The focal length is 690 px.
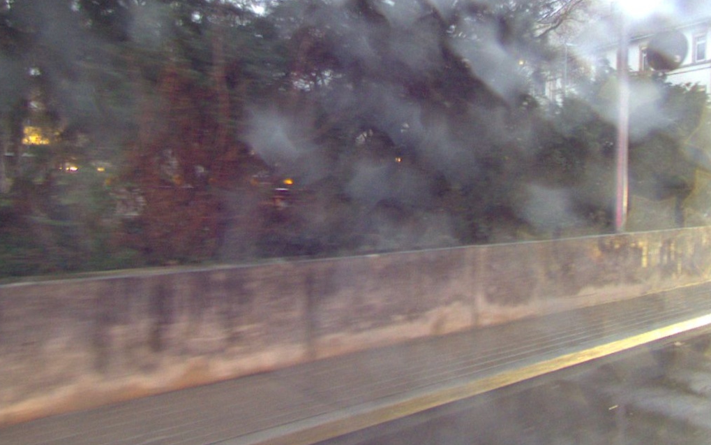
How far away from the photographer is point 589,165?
1264 centimetres

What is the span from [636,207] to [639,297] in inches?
158

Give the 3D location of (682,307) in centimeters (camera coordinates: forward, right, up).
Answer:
(852, 382, -95)

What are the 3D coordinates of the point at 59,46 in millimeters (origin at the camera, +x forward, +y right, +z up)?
(9016, -4006, 2285)

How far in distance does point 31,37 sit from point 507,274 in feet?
22.1

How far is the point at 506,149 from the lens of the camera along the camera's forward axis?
32.3 feet

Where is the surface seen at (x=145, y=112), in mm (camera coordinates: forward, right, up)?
(6456, -2010, 1009)

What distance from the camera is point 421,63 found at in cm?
833

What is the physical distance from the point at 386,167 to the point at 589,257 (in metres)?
2.67

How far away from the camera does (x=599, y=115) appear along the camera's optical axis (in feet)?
41.9

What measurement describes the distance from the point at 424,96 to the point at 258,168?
2971 millimetres

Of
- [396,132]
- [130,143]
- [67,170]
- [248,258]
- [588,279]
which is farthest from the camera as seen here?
[396,132]

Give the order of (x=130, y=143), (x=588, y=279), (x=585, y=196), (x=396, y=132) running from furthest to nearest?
(x=585, y=196) → (x=396, y=132) → (x=588, y=279) → (x=130, y=143)

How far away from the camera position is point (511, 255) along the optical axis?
7.23 m

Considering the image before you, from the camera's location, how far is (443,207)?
9875 mm

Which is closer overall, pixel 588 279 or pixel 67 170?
pixel 67 170

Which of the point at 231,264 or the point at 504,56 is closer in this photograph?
the point at 231,264

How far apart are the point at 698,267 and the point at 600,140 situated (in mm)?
2667

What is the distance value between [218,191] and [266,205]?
4.01 feet

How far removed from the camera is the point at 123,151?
230 inches

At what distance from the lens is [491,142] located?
376 inches

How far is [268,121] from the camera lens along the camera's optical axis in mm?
7234

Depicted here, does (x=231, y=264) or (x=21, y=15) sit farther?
(x=21, y=15)
